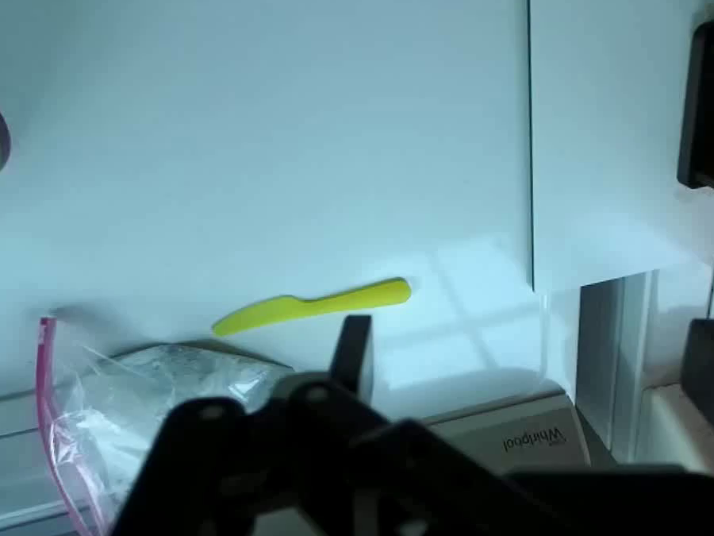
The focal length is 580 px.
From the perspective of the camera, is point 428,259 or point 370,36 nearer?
point 370,36

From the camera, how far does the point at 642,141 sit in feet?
1.552

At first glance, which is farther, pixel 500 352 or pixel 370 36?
pixel 500 352

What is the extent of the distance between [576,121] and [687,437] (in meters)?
0.338

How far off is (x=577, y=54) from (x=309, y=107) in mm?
209

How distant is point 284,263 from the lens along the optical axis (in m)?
0.487

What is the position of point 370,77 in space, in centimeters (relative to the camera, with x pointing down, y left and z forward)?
(-13.9, -1.1, 42.8)

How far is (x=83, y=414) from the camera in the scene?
0.469 meters

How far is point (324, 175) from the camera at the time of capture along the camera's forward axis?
45.7 centimetres

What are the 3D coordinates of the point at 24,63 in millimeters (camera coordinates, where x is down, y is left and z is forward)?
(-131, 212, 401)

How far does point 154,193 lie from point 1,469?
0.295m

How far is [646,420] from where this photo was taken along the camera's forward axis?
0.610m

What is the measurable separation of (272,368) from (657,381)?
41.2 cm

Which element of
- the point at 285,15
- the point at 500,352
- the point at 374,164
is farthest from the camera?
the point at 500,352

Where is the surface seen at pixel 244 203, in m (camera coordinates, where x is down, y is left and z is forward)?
(-0.049, 0.085, 0.460)

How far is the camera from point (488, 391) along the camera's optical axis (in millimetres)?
579

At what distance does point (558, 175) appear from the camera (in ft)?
1.569

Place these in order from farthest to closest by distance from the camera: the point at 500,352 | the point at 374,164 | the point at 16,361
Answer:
1. the point at 500,352
2. the point at 16,361
3. the point at 374,164

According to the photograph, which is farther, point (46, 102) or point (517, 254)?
point (517, 254)

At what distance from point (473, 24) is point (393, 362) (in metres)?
0.300

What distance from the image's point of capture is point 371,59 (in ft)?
1.384

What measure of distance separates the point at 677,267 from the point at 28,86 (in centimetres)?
55.7

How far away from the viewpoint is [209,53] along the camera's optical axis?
1.340ft
